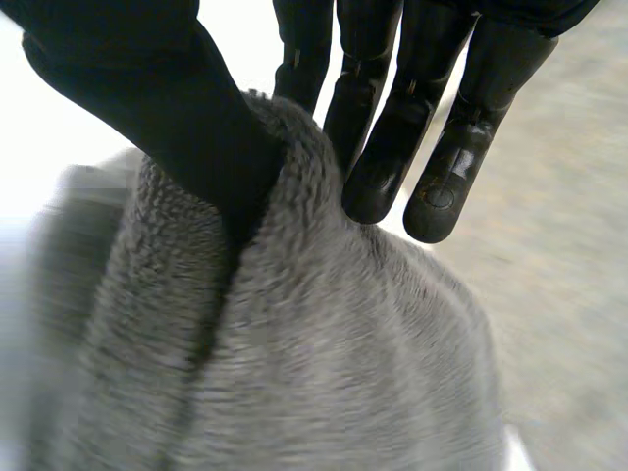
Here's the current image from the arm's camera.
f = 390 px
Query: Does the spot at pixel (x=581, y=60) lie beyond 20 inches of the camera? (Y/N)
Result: Y
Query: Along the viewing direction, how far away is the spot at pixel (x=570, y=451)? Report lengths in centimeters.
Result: 50.0 centimeters
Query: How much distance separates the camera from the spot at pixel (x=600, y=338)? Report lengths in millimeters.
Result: 523 millimeters
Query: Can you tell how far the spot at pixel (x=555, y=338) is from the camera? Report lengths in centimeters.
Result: 55.5 centimeters
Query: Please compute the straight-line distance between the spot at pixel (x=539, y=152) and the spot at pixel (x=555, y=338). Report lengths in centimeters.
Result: 31.7 centimeters
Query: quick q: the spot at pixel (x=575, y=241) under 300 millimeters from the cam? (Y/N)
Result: N
